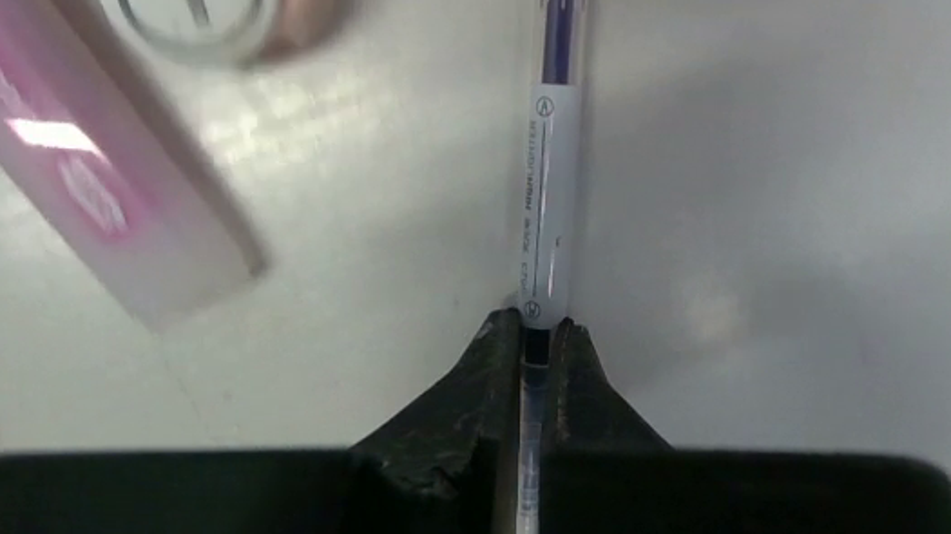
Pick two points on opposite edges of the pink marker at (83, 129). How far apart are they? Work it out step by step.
True span: about 2.2 cm
Endpoints: (17, 181), (124, 98)
Span in pixels = sqrt((124 - 17)^2 + (181 - 98)^2) = 135 px
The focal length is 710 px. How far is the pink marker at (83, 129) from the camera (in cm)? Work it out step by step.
Depth = focal length * true span / span in pixels = 710 * 2.2 / 135 = 11.6 cm
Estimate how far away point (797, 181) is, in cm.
15.0
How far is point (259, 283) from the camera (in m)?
0.14
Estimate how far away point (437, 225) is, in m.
0.14
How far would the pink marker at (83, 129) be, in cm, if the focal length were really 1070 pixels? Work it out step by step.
Depth = focal length * true span / span in pixels = 1070 * 2.2 / 135 = 17.4 cm
